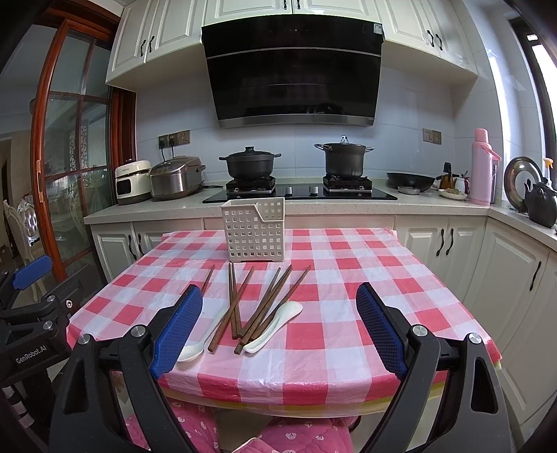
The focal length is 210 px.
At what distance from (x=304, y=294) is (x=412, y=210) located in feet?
1.938

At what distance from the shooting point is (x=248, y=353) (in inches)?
10.38

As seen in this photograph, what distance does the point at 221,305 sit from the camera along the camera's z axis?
0.371 metres

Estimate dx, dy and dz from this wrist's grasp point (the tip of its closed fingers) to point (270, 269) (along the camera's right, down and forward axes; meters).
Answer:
(-0.023, 0.055, 0.366)

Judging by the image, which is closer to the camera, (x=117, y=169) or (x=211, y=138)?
(x=117, y=169)

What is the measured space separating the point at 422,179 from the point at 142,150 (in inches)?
73.01

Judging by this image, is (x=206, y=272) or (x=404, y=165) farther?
(x=404, y=165)

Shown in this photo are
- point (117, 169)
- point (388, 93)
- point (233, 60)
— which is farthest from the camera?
point (388, 93)

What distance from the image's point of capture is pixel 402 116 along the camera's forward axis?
110.2 cm

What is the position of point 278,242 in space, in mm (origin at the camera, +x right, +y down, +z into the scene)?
(-4, 29, 513)

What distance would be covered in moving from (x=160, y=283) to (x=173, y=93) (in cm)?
134.6

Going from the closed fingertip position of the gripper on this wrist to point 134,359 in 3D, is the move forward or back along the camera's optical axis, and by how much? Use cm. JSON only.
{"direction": "back", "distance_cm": 7.8}

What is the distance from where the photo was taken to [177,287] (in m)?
0.424

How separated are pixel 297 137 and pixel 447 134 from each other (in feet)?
3.712

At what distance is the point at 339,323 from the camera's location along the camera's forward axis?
31.1 centimetres

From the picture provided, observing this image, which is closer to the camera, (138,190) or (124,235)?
(124,235)

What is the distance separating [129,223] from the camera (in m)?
0.818

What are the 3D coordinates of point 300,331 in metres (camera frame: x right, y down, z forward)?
(0.032, 0.155, 0.304)

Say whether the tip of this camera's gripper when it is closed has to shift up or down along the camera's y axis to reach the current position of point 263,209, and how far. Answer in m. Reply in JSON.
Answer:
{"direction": "up", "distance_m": 0.092}

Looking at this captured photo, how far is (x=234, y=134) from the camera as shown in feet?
4.003

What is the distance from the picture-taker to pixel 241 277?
46.6cm

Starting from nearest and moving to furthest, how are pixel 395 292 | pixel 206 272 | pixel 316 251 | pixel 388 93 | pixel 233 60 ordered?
1. pixel 395 292
2. pixel 206 272
3. pixel 316 251
4. pixel 233 60
5. pixel 388 93

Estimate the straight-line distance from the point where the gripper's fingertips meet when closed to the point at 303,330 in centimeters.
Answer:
21.4

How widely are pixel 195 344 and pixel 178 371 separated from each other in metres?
0.054

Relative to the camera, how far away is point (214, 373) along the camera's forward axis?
0.742 ft

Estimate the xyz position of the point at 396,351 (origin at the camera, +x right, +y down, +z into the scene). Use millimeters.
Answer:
(44, 45, 62)

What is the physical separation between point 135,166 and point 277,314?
1.157 m
